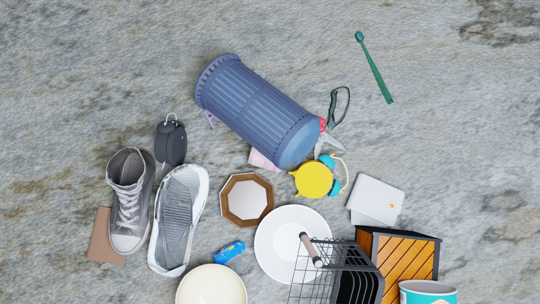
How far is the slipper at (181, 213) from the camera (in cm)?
85.7
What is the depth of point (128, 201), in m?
0.773
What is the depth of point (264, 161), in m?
0.837
